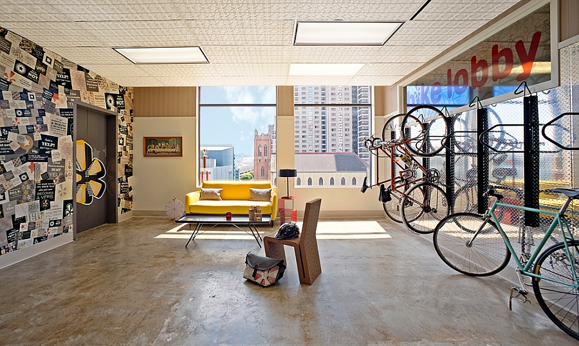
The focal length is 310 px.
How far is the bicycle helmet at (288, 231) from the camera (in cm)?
325.4
